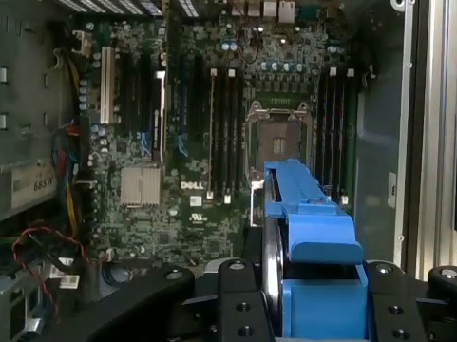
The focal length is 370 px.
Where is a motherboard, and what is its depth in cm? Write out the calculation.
Pixel: (191, 104)
Opposite edges: (85, 145), (353, 133)
Span in pixels = √((353 - 85)² + (145 - 133)²) = 268 px
Actual span ≈ 31.4 cm
Distance from the camera = focal length × actual span / span in pixels = 370 × 31.4 / 268 = 43.4 cm
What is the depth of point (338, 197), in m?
0.439
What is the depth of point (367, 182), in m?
0.408
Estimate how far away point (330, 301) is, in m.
0.092
